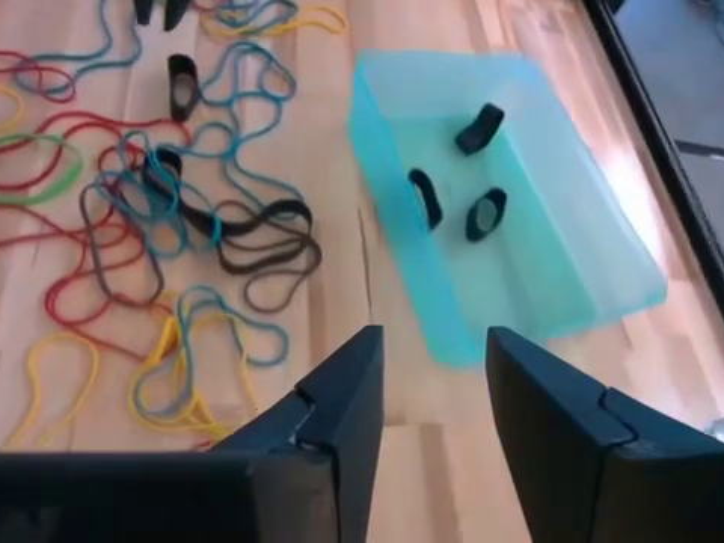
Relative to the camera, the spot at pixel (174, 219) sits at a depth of 13.7 inches.
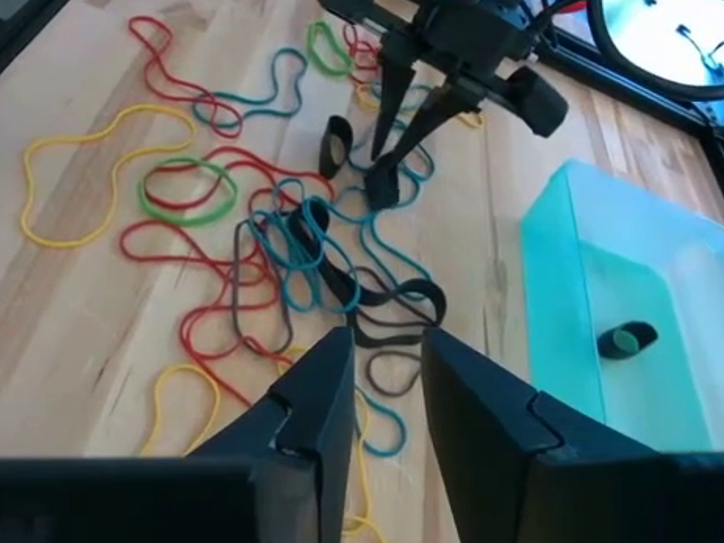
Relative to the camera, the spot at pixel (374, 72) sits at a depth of 19.1 inches.
